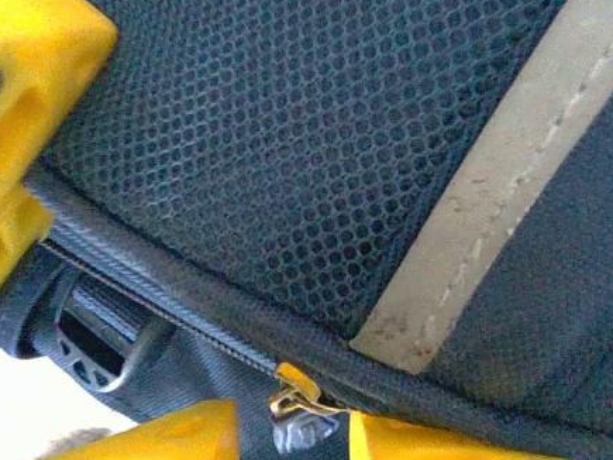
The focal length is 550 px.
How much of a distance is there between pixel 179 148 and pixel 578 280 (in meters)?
0.06

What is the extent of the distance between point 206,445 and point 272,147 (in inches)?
1.63

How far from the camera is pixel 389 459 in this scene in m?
0.07

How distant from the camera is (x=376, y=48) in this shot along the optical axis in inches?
2.93

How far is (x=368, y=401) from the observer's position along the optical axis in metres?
0.08

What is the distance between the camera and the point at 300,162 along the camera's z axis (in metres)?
0.08

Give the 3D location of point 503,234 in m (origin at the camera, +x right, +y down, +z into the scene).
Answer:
(0.027, 0.001, 0.076)

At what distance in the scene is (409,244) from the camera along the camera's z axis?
75 millimetres

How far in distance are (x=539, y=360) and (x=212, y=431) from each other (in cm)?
4.8

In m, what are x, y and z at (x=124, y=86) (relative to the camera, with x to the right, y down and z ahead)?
(-0.027, -0.021, 0.081)

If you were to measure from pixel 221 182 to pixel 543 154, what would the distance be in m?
0.04

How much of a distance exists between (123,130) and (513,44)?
0.181 feet

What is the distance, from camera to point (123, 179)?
79 mm

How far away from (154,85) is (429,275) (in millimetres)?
48

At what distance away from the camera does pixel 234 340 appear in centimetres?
7.8

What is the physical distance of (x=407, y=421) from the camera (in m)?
0.08

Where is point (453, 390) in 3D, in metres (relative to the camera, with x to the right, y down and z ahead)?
(0.021, 0.023, 0.079)

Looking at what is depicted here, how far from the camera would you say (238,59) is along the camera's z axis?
7.9 cm
